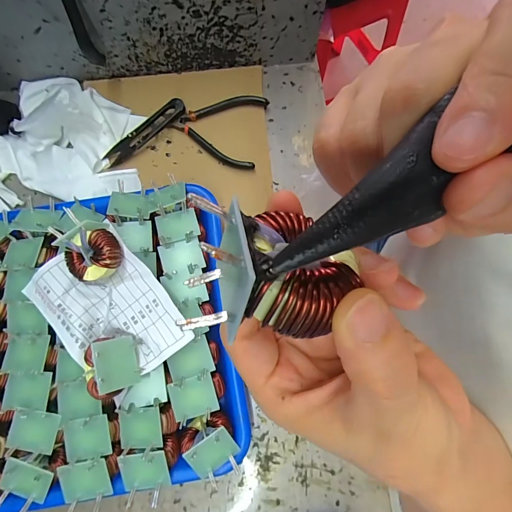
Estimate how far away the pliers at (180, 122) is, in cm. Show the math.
Opposite edges: (100, 167), (255, 165)
Actual size across the line of sight ≈ 16.6 cm
Size in the image = √((255 - 100)² + (167 - 165)²) = 155 px
Focal length ≈ 330 px
Depth = focal length × actual size / size in the image = 330 × 16.6 / 155 = 35.3 cm
